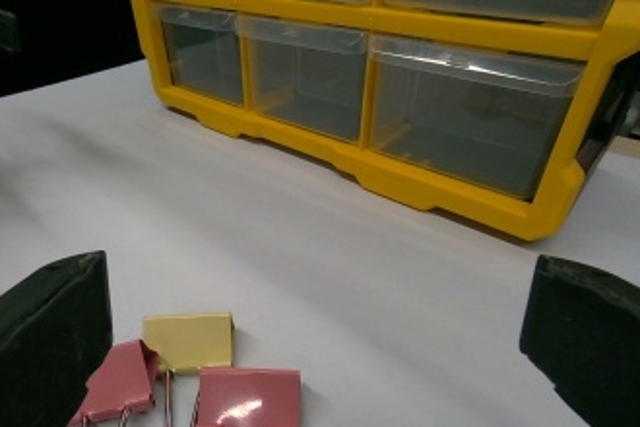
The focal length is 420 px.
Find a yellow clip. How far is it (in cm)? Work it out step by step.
Pixel: (189, 342)
Edge pixels: (148, 346), (233, 340)
Span in pixels = √((233 − 148)² + (346 − 340)²) = 85 px
Real span ≈ 3.9 cm
Distance = focal length × real span ÷ span in pixels = 420 × 3.9 ÷ 85 = 19.3 cm
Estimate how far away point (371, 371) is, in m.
0.19
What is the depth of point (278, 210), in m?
0.30
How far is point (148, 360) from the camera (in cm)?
18.9
